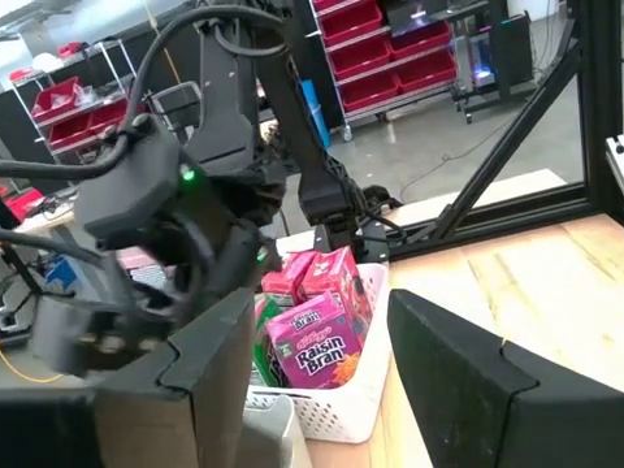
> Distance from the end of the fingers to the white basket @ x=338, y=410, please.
Approx. 30.5 centimeters.
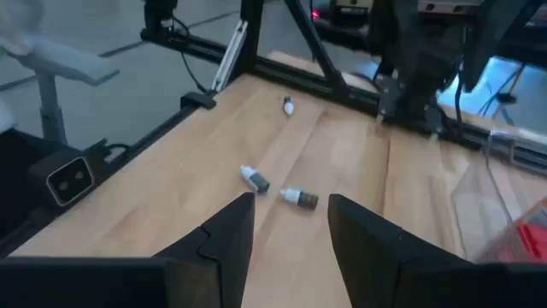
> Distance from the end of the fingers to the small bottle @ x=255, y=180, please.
Approx. 25.0 centimeters.
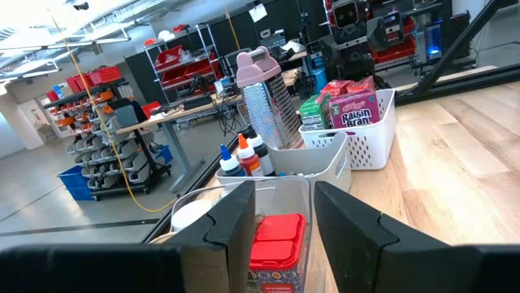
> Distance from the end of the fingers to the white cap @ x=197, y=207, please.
Approx. 19.4 centimeters.
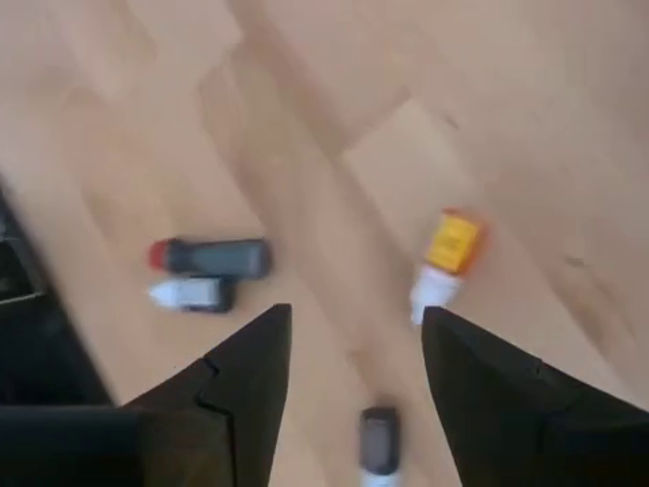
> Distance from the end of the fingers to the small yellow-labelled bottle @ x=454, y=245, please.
Approx. 7.5 centimeters.
